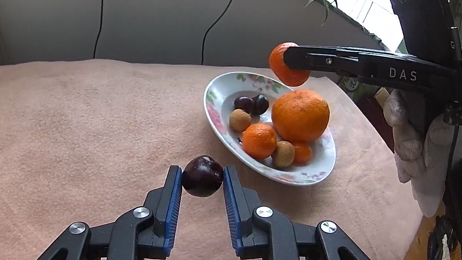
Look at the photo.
toward the dark purple plum, the camera-relative depth direction for the floral plate at (214, 94): closer
Sliding the floral plate at (214, 94) over to the dark purple plum would move it in the image in this vertical direction: down.
